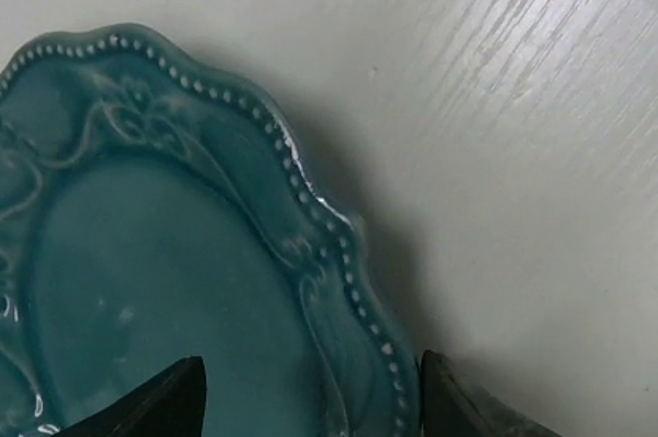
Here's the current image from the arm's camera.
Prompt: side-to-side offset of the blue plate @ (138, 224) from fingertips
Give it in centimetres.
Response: 5.7 centimetres left.

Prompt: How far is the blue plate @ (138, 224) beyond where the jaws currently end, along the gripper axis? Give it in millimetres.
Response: 64 millimetres.

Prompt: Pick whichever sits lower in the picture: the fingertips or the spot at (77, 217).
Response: The fingertips.

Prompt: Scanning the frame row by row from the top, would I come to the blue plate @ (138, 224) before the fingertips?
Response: Yes.

